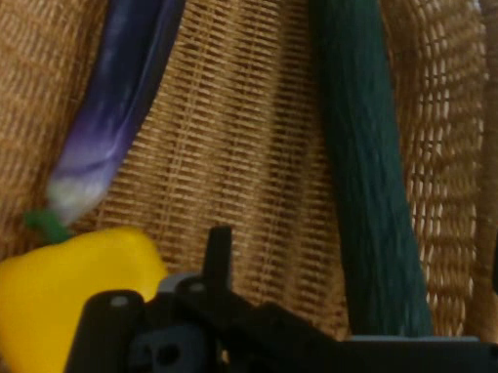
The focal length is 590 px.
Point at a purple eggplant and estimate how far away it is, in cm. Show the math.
Location: (130, 61)
Edge pixels: (98, 55), (162, 75)
Span in pixels = √((162 − 98)² + (75 − 55)²) = 67 px
True span ≈ 3.5 cm
Depth = focal length × true span ÷ span in pixels = 590 × 3.5 ÷ 67 = 30.8 cm
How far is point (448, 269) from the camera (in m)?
0.286
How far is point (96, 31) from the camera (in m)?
0.334
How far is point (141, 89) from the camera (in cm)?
30.2
